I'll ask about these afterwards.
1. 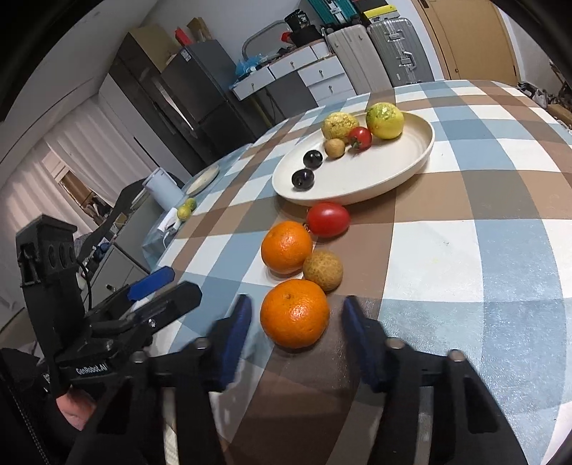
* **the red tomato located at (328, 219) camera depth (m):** 0.177
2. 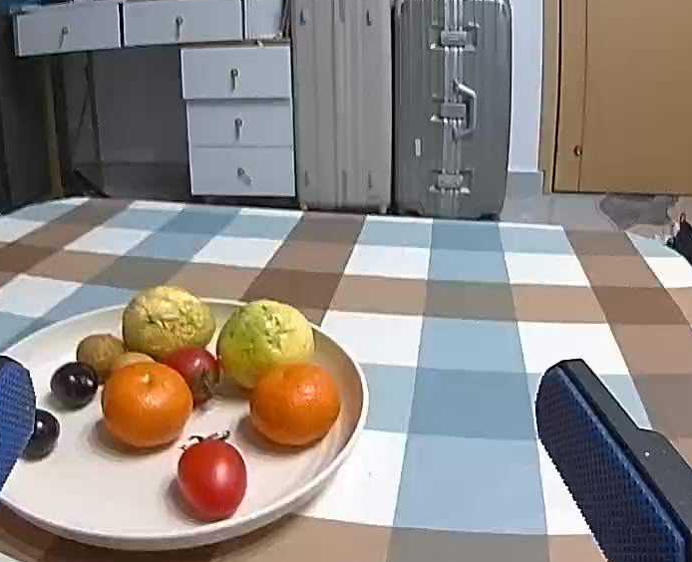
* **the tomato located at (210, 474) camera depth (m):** 0.245
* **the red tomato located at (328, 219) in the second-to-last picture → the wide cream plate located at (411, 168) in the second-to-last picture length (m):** 0.086
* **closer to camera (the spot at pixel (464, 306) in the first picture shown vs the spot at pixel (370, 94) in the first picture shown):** spot at pixel (464, 306) in the first picture shown
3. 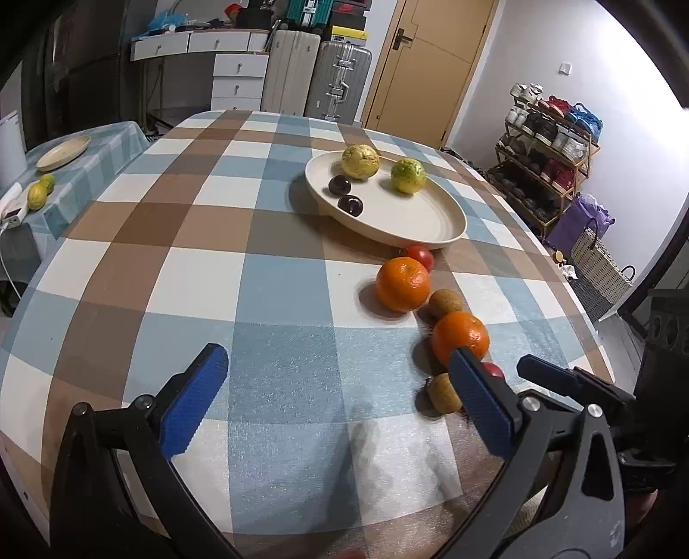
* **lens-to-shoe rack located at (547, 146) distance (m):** 1.284
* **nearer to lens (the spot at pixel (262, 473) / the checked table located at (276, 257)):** spot at pixel (262, 473)
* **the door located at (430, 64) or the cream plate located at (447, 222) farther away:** door
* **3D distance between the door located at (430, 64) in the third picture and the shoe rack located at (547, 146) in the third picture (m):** 1.664
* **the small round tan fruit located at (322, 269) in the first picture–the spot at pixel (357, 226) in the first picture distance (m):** 0.062
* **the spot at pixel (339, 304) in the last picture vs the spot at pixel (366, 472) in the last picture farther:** spot at pixel (339, 304) in the last picture
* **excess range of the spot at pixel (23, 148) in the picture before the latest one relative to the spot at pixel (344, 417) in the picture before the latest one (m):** 1.993
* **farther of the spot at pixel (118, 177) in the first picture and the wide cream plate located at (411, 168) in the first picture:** spot at pixel (118, 177) in the first picture
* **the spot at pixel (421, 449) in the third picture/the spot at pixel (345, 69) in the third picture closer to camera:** spot at pixel (421, 449) in the third picture
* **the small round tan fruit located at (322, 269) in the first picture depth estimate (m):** 0.147
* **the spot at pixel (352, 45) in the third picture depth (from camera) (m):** 1.413
